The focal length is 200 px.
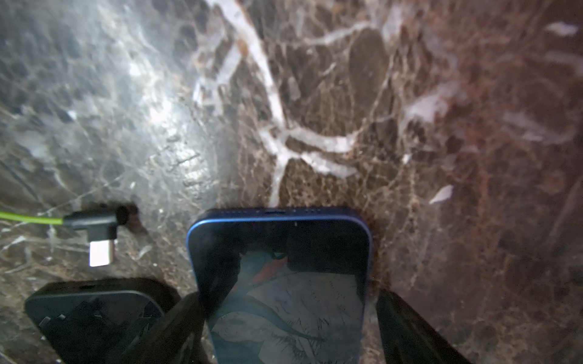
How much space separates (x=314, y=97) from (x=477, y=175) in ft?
0.204

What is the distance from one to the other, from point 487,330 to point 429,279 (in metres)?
0.047

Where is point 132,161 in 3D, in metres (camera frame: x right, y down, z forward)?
(-0.058, -0.009, 0.075)

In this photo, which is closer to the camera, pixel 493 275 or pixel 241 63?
pixel 241 63

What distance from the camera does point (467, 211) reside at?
7.6 cm

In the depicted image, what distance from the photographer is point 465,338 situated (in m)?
0.103

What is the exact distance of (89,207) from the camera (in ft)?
0.275

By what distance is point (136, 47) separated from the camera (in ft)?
0.201

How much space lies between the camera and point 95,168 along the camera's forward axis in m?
0.077

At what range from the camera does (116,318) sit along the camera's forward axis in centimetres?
10.1

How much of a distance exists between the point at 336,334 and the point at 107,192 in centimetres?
11.4

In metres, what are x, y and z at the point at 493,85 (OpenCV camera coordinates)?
(0.061, -0.028, 0.061)

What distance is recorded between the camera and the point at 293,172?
0.074 metres

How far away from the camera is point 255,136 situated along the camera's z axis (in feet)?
0.229

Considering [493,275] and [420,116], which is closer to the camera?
[420,116]

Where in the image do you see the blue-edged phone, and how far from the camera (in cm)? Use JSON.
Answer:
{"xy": [278, 249], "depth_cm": 7.8}

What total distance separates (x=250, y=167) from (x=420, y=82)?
0.060 meters
